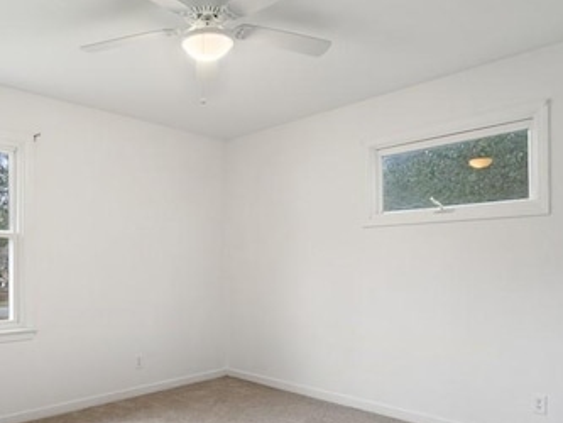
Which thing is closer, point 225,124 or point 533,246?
point 533,246

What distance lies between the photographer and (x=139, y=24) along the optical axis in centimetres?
273

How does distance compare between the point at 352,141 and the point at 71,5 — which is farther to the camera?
the point at 352,141

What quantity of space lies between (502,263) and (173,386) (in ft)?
9.94

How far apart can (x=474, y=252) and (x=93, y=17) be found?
283 cm

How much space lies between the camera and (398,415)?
3686 mm

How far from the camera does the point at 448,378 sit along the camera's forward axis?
3493mm

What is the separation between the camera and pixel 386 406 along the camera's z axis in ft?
12.4

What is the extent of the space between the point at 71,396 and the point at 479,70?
12.9 feet

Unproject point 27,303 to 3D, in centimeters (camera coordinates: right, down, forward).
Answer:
(-196, 71, 345)

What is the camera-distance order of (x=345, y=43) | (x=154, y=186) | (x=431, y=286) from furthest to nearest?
(x=154, y=186)
(x=431, y=286)
(x=345, y=43)

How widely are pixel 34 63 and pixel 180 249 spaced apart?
7.02ft

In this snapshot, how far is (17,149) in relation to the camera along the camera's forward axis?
140 inches

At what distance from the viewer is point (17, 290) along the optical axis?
3427mm

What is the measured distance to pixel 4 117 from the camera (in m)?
3.47

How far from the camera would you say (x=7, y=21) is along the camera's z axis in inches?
103

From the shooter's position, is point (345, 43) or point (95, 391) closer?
point (345, 43)

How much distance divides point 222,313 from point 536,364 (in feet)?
9.59

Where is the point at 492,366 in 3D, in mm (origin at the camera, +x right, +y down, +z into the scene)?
(1415, 1065, 3316)

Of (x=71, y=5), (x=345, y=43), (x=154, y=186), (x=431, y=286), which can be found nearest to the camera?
(x=71, y=5)

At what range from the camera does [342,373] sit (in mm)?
4067

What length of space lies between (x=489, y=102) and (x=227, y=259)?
2.81 m

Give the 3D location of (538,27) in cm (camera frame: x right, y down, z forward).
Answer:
(144, -102, 305)
